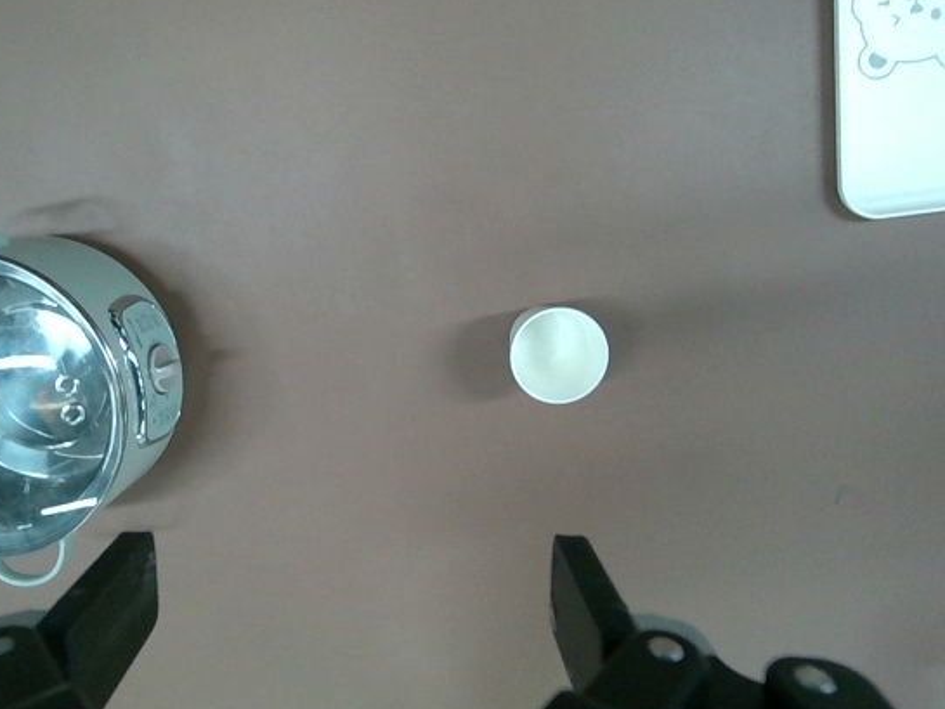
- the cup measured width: 75 millimeters
